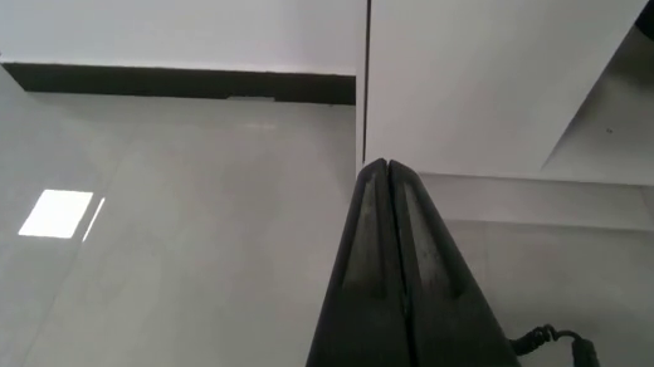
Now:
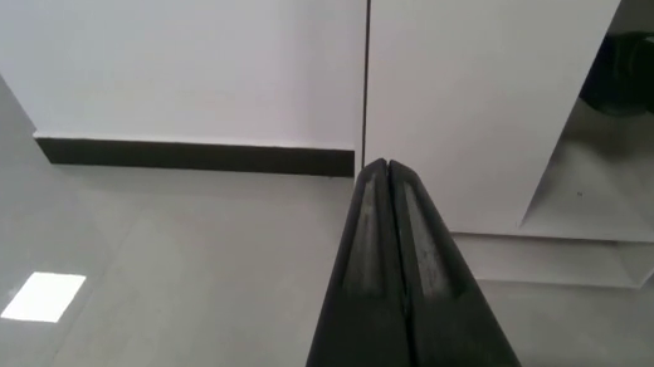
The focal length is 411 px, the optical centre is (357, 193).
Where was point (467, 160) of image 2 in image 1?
[487, 99]
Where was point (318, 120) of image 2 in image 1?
[317, 40]
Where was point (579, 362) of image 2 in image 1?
[590, 305]
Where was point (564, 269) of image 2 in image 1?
[581, 211]
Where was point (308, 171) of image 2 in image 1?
[307, 98]
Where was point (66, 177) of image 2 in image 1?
[43, 108]
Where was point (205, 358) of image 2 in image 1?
[205, 303]
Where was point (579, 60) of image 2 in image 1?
out of view
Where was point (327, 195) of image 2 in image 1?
[329, 124]
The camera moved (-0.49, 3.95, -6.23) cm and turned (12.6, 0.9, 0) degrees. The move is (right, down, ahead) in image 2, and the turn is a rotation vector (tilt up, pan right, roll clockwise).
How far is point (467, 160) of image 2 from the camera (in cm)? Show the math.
Same point in image 1: (487, 99)
Lens distortion: small
Corrected for the turn = (487, 99) rotated by (-12.6, -0.9, 0) degrees = (477, 191)
Shift in y = 191 - 160 = 31 px
Pixels from centre = 191 - 193 = -2 px
Depth = (focal length * move down - pixels from centre * move ahead) / shift = (411 * 3.95 - (-2) * (-6.23)) / 31 = (1623.45 - 12.46) / 31 = 1610.99 / 31 = 52.0 cm
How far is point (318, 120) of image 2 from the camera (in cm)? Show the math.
Same point in image 1: (317, 40)
Lens distortion: small
Corrected for the turn = (317, 40) rotated by (-12.6, -0.9, 0) degrees = (313, 136)
Shift in y = 136 - 120 = 16 px
Pixels from centre = 136 - 193 = -57 px
Depth = (focal length * move down - pixels from centre * move ahead) / shift = (411 * 3.95 - (-57) * (-6.23)) / 16 = (1623.45 - 355.11) / 16 = 1268.34 / 16 = 79.3 cm
